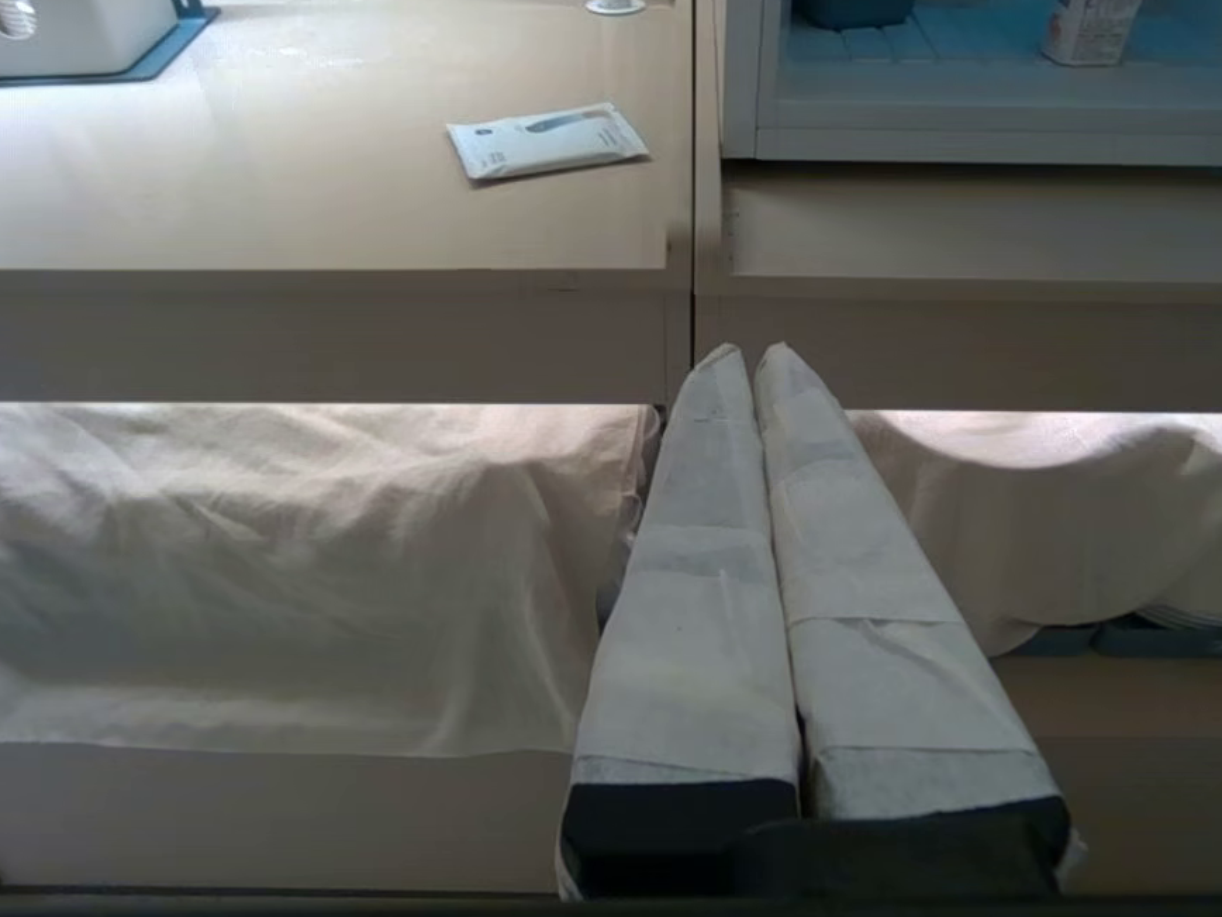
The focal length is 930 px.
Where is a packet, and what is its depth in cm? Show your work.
Position in the image: (575, 138)
Edges: (457, 154), (633, 129)
Size in the image = sqrt((633 - 457)^2 + (154 - 129)^2) = 178 px
Actual size: about 12.2 cm
Distance from the camera = focal length * actual size / size in the image = 930 * 12.2 / 178 = 63.7 cm
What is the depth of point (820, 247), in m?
0.534
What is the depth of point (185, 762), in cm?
87.0
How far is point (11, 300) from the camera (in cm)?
53.0
